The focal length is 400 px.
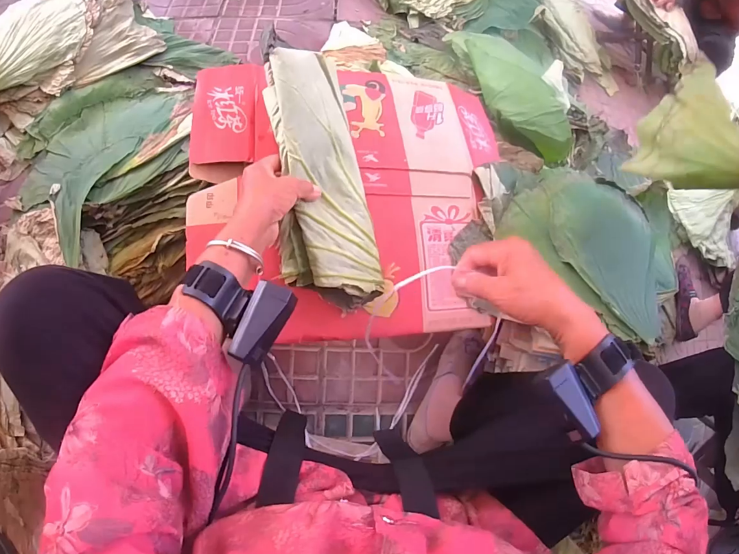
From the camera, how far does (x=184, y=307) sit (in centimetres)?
28.4

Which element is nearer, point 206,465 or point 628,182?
point 206,465

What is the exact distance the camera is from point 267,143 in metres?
0.473

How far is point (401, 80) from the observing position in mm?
576

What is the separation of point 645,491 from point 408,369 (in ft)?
1.646

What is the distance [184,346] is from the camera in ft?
0.875

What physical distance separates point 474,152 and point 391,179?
0.524 feet

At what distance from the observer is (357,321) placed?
18.61 inches

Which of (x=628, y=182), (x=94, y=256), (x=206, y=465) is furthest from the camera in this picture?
(x=628, y=182)

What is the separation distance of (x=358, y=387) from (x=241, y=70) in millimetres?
550

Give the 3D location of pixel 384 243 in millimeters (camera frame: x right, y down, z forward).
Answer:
(20, -42, 506)

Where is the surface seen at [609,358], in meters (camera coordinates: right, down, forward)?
(0.197, 0.063, 0.277)

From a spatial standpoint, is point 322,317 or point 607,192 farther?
point 607,192

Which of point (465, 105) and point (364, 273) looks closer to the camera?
point (364, 273)

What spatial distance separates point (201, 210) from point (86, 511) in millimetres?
365

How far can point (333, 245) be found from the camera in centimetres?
41.3

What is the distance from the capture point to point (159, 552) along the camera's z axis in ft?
0.545

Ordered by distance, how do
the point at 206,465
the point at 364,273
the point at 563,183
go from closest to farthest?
the point at 206,465 < the point at 364,273 < the point at 563,183

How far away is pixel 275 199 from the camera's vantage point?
1.172 feet

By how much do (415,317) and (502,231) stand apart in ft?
0.579

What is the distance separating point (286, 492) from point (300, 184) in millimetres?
292

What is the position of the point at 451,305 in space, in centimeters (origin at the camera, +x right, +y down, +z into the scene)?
(10.8, 3.8, 52.0)

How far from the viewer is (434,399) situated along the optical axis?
25.45 inches
